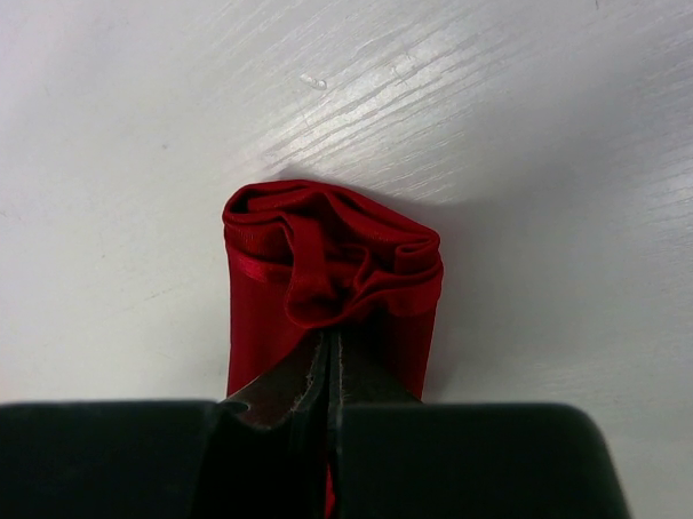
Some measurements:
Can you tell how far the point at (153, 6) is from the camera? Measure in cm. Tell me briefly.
The depth of the point at (153, 6) is 13.0 cm.
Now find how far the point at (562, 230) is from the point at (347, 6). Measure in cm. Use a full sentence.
Measured in 3D, the distance from the point at (347, 6) to the point at (562, 230) is 7.7 cm.
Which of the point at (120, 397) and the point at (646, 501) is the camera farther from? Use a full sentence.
Seen from the camera, of the point at (120, 397) and the point at (646, 501) the further one is the point at (120, 397).
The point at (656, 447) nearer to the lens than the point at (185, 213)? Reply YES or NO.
YES
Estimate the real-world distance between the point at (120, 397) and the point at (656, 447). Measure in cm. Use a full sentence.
The distance of the point at (120, 397) from the point at (656, 447) is about 23.7 cm.
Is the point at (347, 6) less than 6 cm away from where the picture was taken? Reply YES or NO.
NO
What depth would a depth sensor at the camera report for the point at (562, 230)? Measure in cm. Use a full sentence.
The distance between the camera and the point at (562, 230) comes out to 11.4 cm.
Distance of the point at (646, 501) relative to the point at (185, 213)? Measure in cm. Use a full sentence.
The point at (185, 213) and the point at (646, 501) are 17.9 cm apart.
